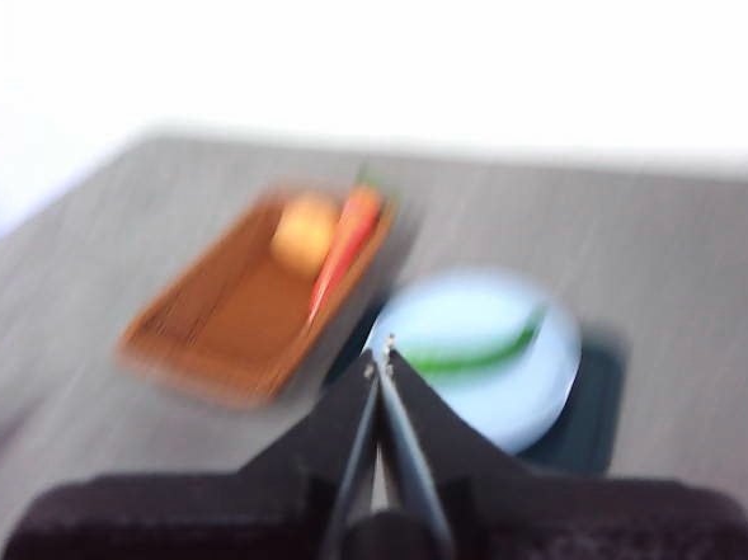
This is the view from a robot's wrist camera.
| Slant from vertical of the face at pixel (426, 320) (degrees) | 62 degrees |
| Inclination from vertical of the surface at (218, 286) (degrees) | 19 degrees |
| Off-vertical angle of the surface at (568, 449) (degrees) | 88 degrees |
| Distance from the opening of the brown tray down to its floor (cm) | 5 cm |
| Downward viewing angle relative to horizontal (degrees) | 42 degrees |
